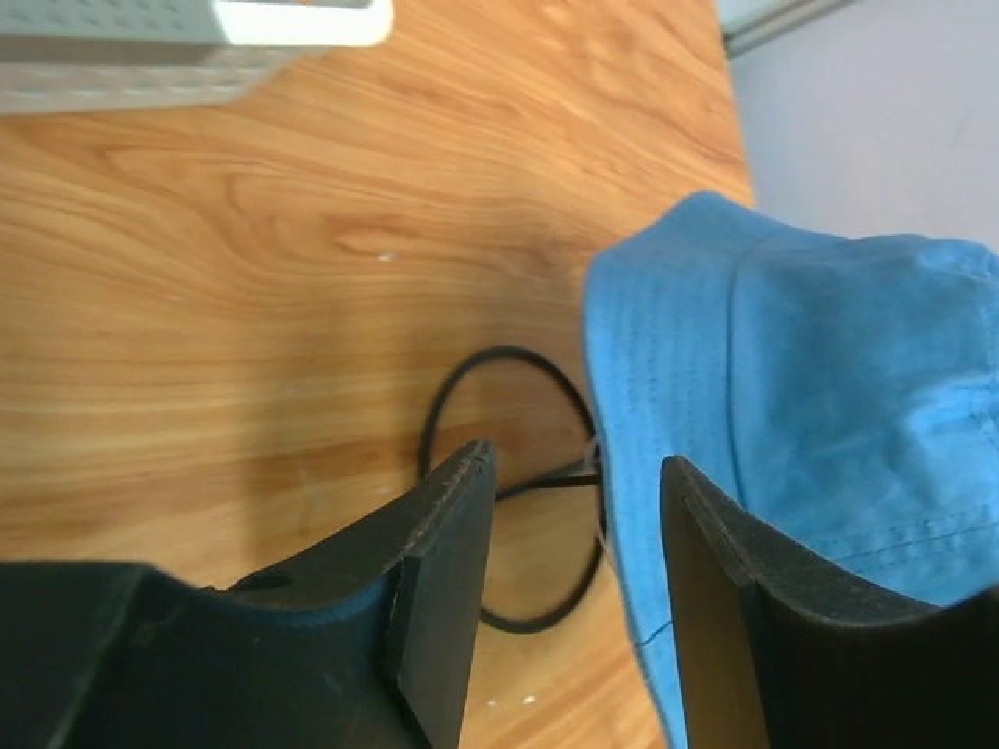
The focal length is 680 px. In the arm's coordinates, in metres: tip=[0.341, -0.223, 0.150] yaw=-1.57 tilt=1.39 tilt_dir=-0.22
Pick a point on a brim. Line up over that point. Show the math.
Brim: at (874, 392)
Spot straight below the gripper: (255, 530)
Error right in the picture ≈ 0.082 m
Error up in the picture ≈ 0.035 m
Picture right, in the arm's axes = (cos(yaw), sin(yaw)) = (cos(-1.57), sin(-1.57)) = (0.001, -1.000)
Picture up, in the arm's axes = (-sin(yaw), cos(yaw)) = (1.000, 0.001)
Move = error right × picture right + error up × picture up = 0.082 × (0.001, -1.000) + 0.035 × (1.000, 0.001) = (0.035, -0.082) m
Goal = tip + move = (0.341, -0.223) + (0.035, -0.082) = (0.376, -0.305) m
Distance to move = √(0.035² + (-0.082)²) = 0.089 m
Lined up already (within 0.02 m)? 0.089 ≥ 0.02, so no
